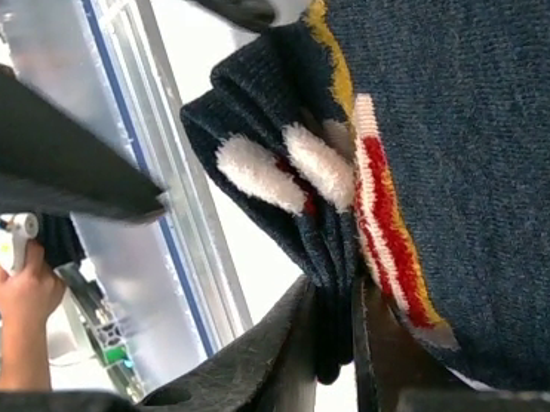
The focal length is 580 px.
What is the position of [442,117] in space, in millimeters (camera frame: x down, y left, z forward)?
(-14, -26, 89)

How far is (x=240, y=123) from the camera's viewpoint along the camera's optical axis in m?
0.132

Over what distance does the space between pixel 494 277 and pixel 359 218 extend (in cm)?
3.5

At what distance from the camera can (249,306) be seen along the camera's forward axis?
26.4 centimetres

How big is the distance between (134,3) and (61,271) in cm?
92.9

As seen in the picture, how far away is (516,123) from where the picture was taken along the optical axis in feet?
0.256

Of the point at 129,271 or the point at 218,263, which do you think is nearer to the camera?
the point at 218,263

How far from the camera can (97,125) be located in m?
0.417

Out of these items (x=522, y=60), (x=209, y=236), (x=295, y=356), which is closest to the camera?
(x=522, y=60)

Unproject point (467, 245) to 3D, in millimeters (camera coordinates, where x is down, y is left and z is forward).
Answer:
(7, -32, 94)

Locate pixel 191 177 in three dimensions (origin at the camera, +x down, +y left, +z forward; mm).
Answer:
(-13, 36, 268)

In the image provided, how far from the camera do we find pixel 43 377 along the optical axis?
98.2cm

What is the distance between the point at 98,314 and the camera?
85.7cm

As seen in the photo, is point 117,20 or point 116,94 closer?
point 117,20

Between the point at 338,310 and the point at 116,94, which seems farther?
the point at 116,94

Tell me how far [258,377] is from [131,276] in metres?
0.465

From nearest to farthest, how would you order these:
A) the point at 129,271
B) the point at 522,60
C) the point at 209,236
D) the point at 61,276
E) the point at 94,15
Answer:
1. the point at 522,60
2. the point at 209,236
3. the point at 94,15
4. the point at 129,271
5. the point at 61,276

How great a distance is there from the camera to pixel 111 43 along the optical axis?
0.986 ft

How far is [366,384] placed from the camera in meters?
0.080

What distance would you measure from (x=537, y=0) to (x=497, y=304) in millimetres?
48

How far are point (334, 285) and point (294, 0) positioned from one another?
2.69 inches

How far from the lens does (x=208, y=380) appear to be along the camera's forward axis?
0.083 m
